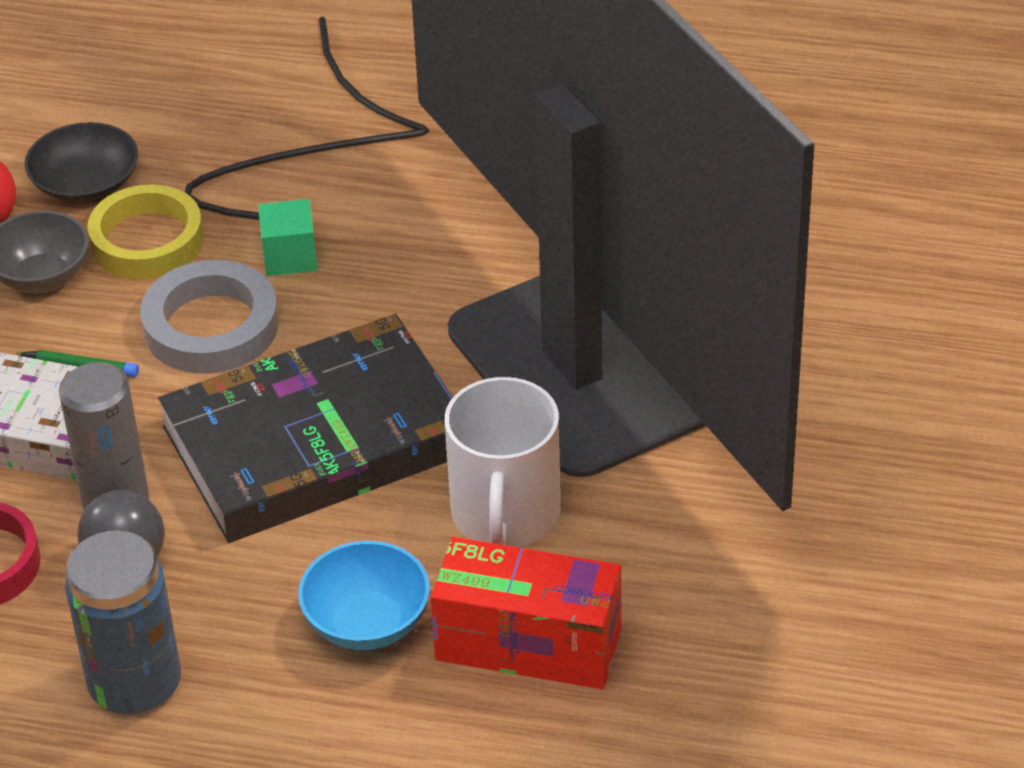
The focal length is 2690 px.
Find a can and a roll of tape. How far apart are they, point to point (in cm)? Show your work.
Can: pixel (102, 431), depth ≈ 203.8 cm
Roll of tape: pixel (211, 347), depth ≈ 222.1 cm
Gap across the image ≈ 9.1 cm
Depth gap = 222.1 - 203.8 = 18.3 cm
Straight-line distance = √(gap across the image² + depth gap²) = √(9.1² + 18.3²) = 20.4 cm
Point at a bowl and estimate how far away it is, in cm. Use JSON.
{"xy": [41, 251], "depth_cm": 234.0}
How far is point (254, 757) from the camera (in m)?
1.949
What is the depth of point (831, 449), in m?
2.151
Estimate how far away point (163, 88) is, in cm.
250.5
